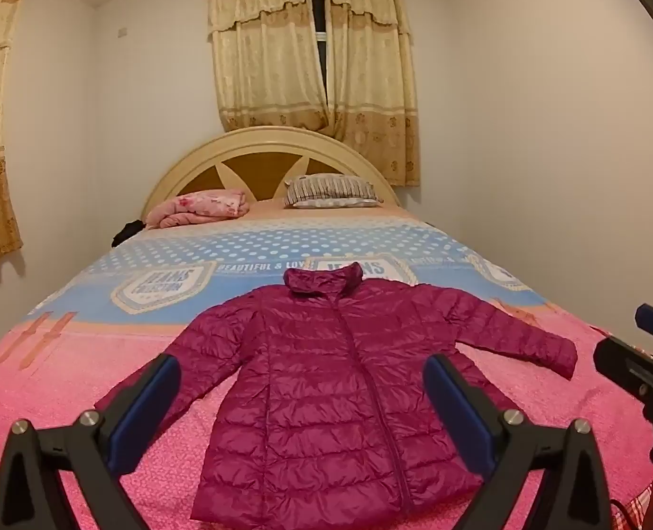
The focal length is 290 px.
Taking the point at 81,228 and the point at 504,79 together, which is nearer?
the point at 504,79

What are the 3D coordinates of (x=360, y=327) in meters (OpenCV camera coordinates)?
(0.065, 0.120, 0.544)

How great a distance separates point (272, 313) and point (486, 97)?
81.48 inches

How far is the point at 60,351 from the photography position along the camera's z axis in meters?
0.410

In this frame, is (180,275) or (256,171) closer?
(180,275)

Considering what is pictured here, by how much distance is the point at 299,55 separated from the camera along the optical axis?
165.8cm

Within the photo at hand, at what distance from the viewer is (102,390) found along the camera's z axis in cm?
34.8

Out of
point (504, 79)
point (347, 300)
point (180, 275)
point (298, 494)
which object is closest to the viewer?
point (298, 494)

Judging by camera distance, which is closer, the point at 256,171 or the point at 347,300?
the point at 347,300

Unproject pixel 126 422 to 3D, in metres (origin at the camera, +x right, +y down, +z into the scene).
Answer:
(-0.056, 0.045, 0.059)

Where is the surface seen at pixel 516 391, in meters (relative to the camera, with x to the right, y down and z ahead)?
(0.320, 0.203, 0.369)

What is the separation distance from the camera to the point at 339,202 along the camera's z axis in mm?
1730

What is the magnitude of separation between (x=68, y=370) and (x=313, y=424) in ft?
1.592

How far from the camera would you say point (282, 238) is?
45.08 inches

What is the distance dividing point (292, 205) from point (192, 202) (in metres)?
0.642

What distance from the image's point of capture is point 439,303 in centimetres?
60.3

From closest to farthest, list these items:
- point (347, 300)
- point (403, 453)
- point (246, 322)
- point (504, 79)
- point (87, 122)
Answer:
1. point (403, 453)
2. point (246, 322)
3. point (347, 300)
4. point (504, 79)
5. point (87, 122)

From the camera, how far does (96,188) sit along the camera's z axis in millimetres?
1743

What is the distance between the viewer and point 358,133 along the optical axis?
77.23 inches

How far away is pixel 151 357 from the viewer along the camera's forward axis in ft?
1.487

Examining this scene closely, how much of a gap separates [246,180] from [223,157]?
0.237m

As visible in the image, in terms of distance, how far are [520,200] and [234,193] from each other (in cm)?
183.8

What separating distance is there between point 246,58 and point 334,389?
7.039 ft
